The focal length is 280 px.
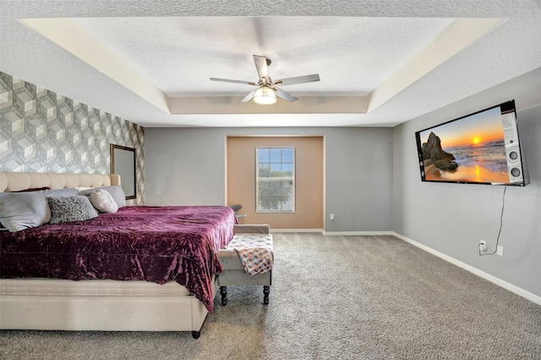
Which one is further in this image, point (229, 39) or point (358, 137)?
point (358, 137)

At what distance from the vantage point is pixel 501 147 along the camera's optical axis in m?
2.88

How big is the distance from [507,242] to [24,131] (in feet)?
17.9

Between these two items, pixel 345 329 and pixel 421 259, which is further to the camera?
pixel 421 259

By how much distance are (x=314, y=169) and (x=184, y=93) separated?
3168 mm

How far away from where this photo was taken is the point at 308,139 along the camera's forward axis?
20.2ft

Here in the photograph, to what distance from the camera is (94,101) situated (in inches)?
149

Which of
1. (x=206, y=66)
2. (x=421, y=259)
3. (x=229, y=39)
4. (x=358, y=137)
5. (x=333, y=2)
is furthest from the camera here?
(x=358, y=137)

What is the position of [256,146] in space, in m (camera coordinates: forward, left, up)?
(6.17, 0.32, 0.74)

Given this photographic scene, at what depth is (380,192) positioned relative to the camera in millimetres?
5848

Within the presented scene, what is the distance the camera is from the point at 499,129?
9.41ft

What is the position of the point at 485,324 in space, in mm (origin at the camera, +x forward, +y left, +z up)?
(2320, -1812, -1213)

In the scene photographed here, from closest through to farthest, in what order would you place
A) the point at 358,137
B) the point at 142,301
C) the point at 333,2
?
the point at 333,2 < the point at 142,301 < the point at 358,137

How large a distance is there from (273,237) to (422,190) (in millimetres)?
2867

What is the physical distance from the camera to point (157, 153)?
5828 mm

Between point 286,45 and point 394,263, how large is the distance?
321 centimetres

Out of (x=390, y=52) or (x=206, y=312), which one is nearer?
(x=206, y=312)

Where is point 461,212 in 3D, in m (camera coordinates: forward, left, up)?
(3.79, -2.63, -0.44)

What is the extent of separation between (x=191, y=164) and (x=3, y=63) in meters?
3.50

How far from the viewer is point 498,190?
3.18m

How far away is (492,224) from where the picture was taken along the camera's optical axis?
3.27m

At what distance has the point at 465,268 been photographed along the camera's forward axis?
3675mm

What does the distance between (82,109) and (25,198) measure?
2.00m
